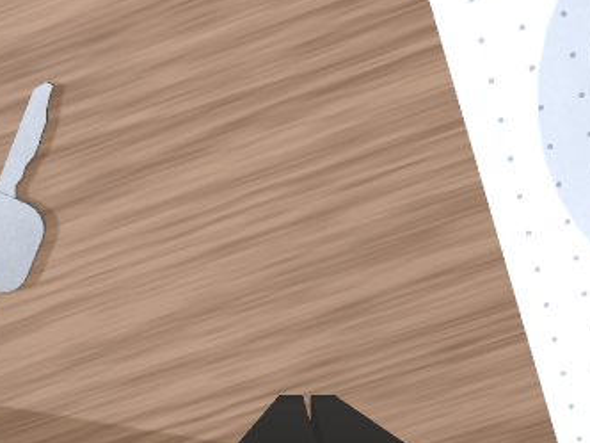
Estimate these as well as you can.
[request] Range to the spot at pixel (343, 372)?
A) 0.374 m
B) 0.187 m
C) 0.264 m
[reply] C
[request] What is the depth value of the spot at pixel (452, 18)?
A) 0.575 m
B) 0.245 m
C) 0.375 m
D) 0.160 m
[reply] B
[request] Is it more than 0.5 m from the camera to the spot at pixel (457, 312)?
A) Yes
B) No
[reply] B
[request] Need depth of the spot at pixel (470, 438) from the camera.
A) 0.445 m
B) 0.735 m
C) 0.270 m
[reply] C
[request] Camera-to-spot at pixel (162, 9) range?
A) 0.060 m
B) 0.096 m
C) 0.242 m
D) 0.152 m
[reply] C
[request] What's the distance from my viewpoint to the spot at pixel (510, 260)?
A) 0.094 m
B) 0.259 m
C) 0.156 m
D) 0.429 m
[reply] B
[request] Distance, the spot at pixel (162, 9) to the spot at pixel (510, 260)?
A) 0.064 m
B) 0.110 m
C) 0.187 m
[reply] B
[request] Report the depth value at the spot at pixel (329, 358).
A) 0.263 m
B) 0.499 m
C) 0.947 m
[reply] A
